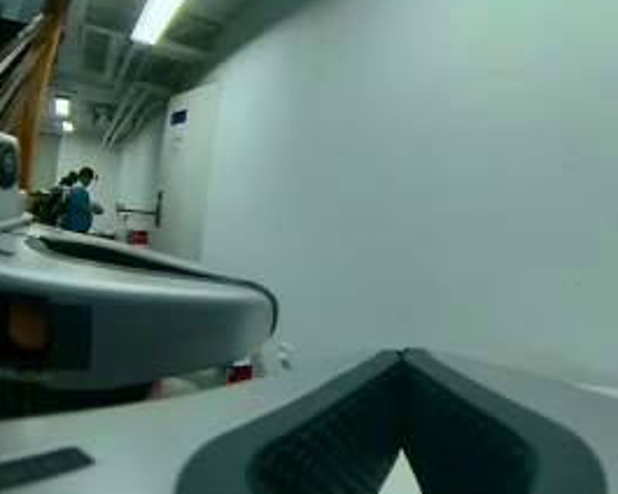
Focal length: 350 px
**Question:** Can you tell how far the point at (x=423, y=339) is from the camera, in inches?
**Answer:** The camera is 40.2 inches from the point at (x=423, y=339).

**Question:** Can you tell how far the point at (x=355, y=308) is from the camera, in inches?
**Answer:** The camera is 50.4 inches from the point at (x=355, y=308).

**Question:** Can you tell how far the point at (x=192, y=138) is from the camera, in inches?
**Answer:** The camera is 115.5 inches from the point at (x=192, y=138).

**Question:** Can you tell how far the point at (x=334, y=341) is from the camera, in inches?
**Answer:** The camera is 54.5 inches from the point at (x=334, y=341).

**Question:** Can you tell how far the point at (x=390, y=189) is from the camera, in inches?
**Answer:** The camera is 44.1 inches from the point at (x=390, y=189).

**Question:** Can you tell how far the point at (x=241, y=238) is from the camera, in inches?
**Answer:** The camera is 83.1 inches from the point at (x=241, y=238).

